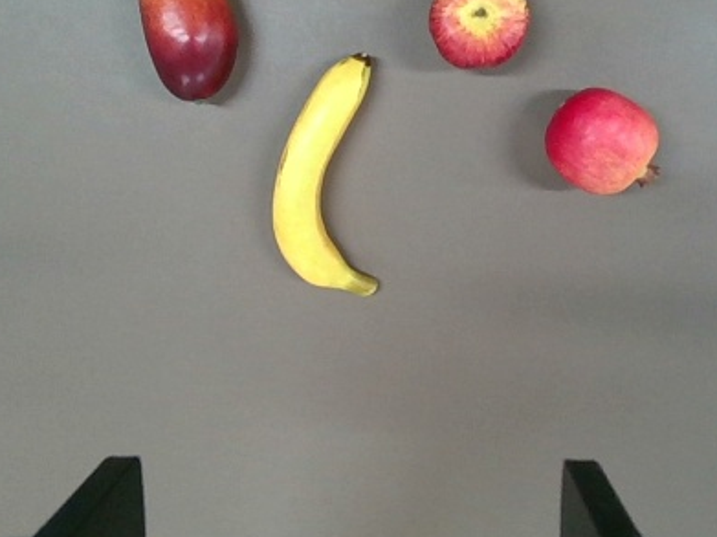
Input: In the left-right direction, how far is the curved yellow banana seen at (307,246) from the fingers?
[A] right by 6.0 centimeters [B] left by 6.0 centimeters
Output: [B]
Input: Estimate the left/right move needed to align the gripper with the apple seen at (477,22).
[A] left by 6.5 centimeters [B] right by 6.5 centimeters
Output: [B]
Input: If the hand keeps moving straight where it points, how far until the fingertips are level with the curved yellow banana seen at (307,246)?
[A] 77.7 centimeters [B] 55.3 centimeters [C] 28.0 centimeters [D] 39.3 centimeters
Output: [D]
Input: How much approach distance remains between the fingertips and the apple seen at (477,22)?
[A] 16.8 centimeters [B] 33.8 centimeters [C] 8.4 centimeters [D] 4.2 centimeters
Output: [B]
